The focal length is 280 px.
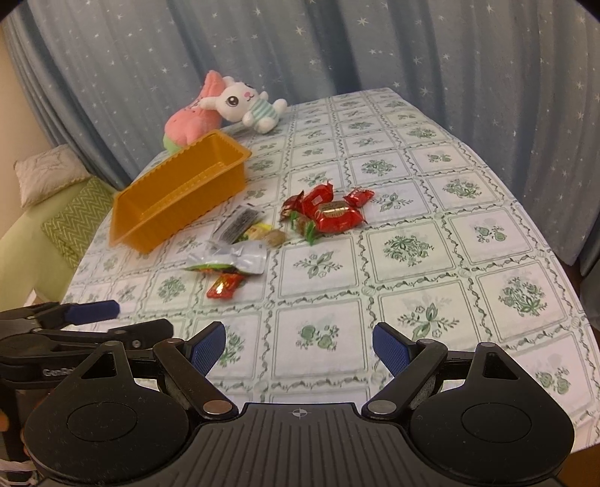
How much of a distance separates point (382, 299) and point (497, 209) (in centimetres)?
19.4

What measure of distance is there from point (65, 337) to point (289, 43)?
2.756 feet

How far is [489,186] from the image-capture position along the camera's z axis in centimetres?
30.8

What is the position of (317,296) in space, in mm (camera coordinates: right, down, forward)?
(19, 37, 279)

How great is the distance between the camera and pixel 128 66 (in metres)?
0.78

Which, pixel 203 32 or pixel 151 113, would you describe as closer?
pixel 203 32

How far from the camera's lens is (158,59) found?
75.0 cm

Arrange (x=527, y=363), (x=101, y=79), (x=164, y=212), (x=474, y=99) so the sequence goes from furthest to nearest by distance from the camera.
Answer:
(x=101, y=79)
(x=474, y=99)
(x=164, y=212)
(x=527, y=363)

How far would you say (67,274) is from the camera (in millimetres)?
1072

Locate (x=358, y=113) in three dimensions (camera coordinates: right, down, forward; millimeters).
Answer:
(134, -331, 568)

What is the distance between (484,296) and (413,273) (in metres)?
0.08

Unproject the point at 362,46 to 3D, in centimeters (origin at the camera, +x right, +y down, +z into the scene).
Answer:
(18.6, -62.6, 63.6)

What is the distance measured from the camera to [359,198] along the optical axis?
0.34 metres

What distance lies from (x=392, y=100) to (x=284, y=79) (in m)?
0.40

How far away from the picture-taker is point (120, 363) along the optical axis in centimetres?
6.7

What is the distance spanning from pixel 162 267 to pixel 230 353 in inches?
8.17

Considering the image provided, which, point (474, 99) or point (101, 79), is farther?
point (101, 79)

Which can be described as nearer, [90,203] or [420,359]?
[420,359]

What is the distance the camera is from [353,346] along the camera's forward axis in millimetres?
232

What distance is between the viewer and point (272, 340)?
260 millimetres

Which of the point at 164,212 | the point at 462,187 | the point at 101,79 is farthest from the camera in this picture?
the point at 101,79

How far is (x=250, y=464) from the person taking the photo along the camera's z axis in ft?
0.13

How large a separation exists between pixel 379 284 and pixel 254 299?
133 mm
